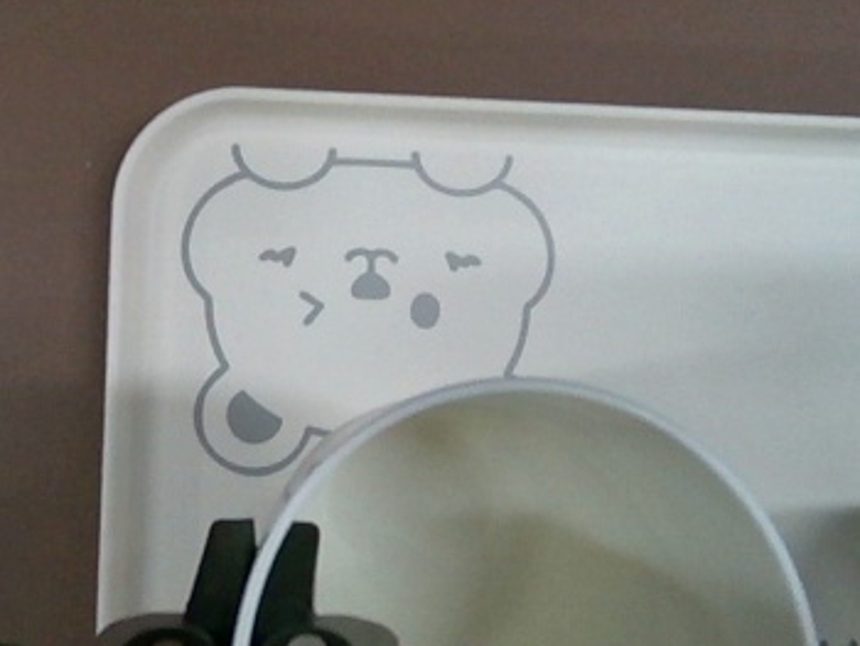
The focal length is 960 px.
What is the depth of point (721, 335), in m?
0.272
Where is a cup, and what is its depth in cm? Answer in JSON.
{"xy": [534, 521], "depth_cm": 20.3}
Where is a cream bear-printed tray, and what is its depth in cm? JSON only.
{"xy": [856, 303], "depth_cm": 27.5}
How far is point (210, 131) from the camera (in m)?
0.262
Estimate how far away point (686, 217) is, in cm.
27.3
